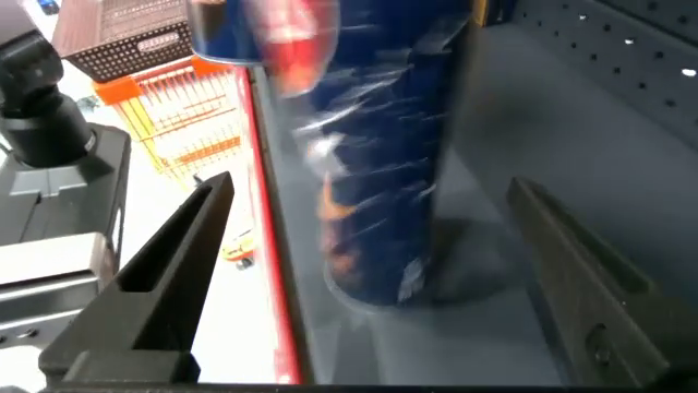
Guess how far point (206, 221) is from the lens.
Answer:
9.8 cm
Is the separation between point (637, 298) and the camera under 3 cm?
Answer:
nope
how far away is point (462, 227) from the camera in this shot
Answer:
23.6 cm
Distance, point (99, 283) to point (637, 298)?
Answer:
42.5 cm
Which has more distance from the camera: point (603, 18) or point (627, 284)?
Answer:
point (603, 18)
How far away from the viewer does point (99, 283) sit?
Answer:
35.6 cm
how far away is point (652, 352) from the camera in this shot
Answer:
6.5 cm
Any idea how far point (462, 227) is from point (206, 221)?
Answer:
18.0 cm
